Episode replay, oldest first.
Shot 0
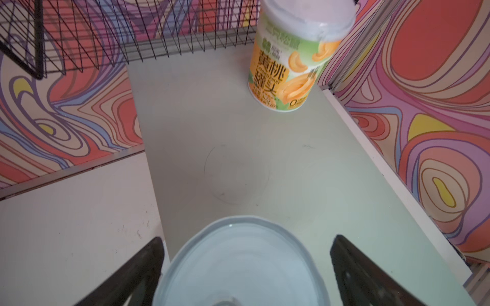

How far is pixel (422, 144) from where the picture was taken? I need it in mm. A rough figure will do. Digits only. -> 563
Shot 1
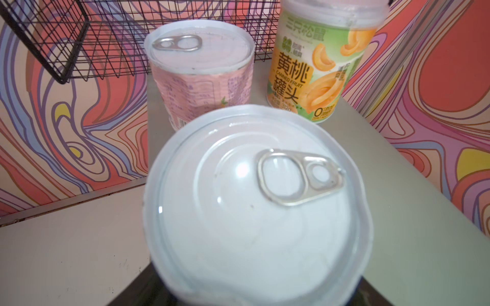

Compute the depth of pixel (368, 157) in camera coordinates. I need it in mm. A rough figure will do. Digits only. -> 150
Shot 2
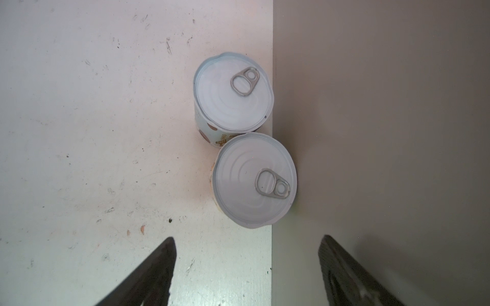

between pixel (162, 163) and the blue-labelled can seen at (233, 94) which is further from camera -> pixel (162, 163)
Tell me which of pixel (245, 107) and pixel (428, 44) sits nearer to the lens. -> pixel (428, 44)
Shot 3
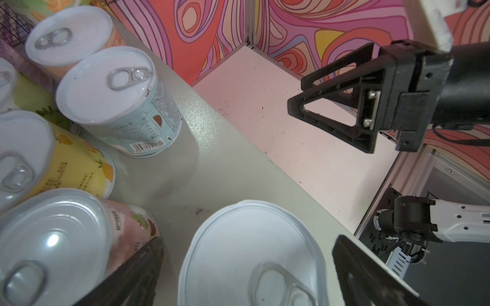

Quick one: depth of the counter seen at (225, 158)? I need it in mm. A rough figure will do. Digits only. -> 178
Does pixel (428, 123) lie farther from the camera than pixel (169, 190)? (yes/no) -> no
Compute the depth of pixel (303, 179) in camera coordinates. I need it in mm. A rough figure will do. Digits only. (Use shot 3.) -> 527
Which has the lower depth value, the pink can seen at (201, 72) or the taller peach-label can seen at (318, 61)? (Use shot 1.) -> pink can
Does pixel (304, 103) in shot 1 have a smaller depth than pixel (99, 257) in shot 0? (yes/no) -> yes
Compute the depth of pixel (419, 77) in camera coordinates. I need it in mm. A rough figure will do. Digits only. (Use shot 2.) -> 73
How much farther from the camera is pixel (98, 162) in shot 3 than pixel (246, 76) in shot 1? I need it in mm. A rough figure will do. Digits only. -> 29
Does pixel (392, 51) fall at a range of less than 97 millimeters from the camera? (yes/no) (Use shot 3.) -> no
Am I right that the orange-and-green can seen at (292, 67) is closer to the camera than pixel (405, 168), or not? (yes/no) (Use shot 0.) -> yes
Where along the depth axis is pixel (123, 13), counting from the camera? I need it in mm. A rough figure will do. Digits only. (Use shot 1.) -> 274
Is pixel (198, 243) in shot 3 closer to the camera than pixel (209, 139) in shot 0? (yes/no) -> yes
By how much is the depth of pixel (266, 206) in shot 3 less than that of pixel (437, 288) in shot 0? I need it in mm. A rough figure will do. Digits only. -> 41
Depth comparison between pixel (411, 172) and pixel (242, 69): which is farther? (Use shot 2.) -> pixel (242, 69)
